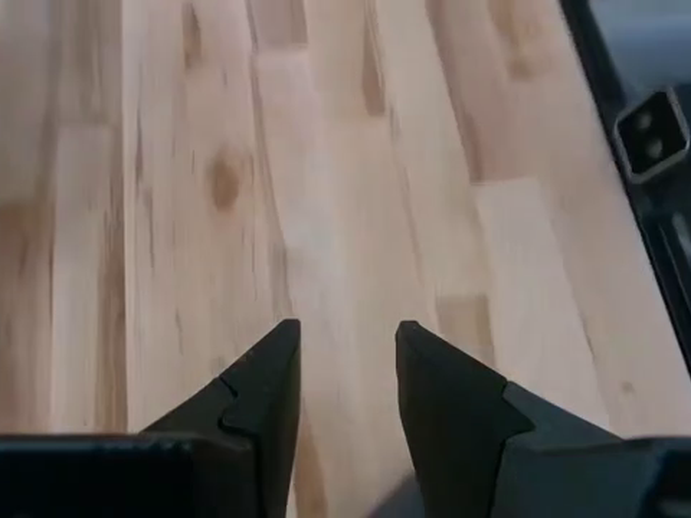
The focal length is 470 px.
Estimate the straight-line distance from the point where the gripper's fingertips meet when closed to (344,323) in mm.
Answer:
169

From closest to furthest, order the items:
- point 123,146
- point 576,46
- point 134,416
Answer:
point 134,416
point 123,146
point 576,46

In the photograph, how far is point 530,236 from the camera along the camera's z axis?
11.69 inches

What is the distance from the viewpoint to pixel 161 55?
0.323m

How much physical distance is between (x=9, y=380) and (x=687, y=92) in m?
0.415

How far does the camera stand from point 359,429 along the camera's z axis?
0.864 feet

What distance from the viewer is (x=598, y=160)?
314mm

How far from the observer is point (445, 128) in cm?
31.5

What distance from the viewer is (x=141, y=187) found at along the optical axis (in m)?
0.293

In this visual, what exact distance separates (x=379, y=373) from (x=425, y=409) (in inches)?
7.50

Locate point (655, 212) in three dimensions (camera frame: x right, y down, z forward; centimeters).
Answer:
(19.0, -2.9, 29.9)

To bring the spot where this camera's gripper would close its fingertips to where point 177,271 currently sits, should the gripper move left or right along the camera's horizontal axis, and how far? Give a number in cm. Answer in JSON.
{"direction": "left", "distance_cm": 10.5}

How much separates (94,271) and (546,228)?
28.2cm

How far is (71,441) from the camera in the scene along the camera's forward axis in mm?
33

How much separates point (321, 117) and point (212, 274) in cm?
12.8

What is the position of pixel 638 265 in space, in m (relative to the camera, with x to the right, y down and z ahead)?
(0.178, 0.004, 0.296)

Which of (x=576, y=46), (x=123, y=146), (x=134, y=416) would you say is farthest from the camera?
(x=576, y=46)

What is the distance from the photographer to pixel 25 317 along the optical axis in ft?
0.875

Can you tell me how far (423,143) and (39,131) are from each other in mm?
259

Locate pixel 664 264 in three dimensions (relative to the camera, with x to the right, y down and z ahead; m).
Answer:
(0.192, 0.003, 0.293)

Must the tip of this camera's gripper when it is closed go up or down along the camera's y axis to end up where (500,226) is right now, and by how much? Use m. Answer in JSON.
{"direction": "up", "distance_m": 0.040}

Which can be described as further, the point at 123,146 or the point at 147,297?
the point at 123,146

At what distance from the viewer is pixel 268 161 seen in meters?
0.302

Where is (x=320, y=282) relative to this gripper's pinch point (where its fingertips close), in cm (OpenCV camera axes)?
(-1.8, -0.6, 17.3)

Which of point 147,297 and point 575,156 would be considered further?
point 575,156

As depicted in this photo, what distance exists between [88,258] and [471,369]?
26.8 cm

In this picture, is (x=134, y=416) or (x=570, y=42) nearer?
(x=134, y=416)
